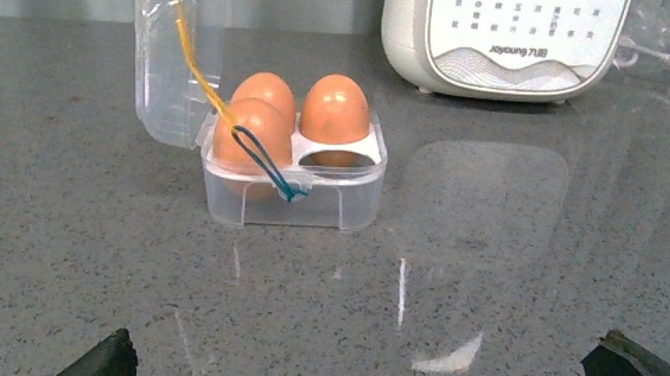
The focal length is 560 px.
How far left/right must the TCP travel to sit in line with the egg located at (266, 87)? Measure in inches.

left: 1.3

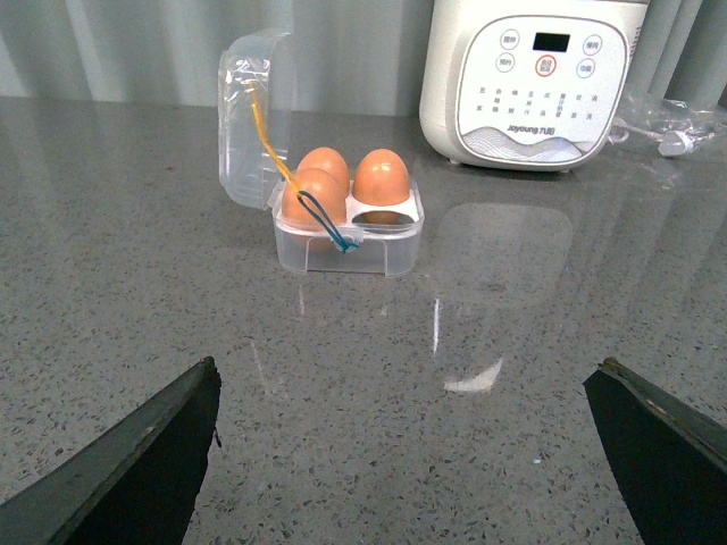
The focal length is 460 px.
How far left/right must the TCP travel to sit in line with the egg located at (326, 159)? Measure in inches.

left: 1.3

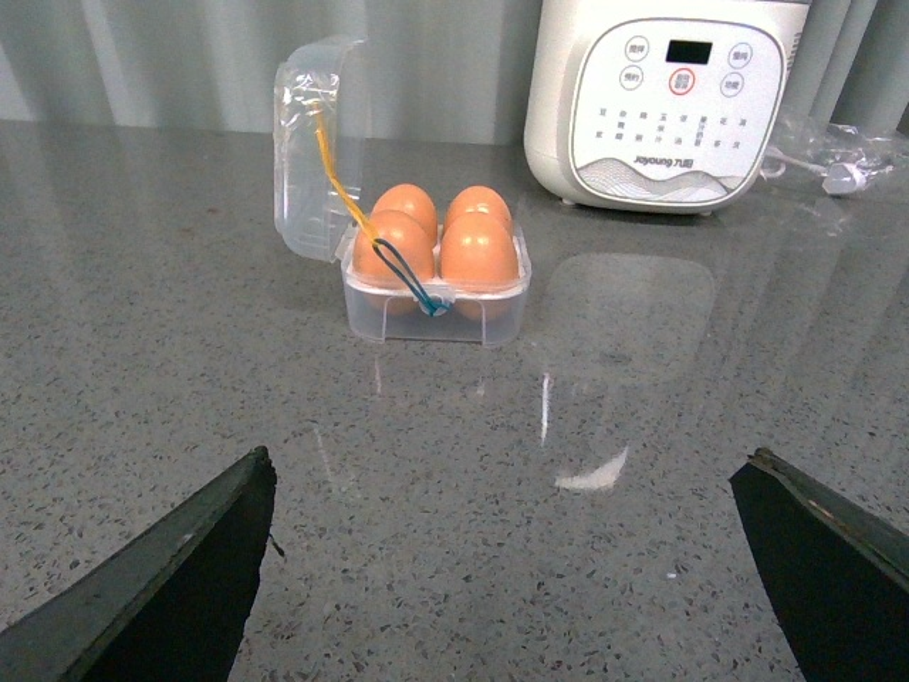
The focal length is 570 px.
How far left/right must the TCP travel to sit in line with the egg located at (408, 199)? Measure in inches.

left: 1.3

